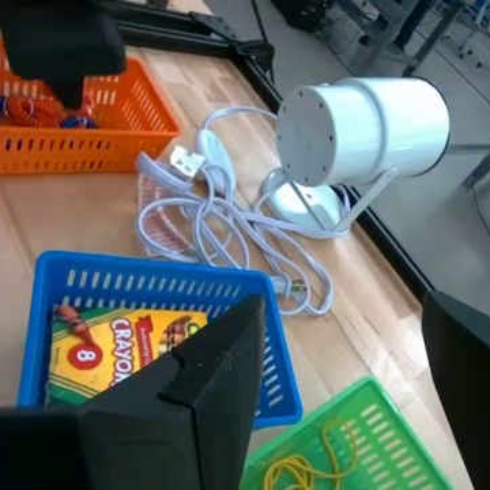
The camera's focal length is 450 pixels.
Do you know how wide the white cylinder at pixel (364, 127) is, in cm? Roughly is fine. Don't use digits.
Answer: nine centimetres
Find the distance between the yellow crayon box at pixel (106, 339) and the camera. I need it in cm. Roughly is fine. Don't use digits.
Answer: twenty-six centimetres
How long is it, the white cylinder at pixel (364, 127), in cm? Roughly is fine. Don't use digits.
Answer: seventeen centimetres
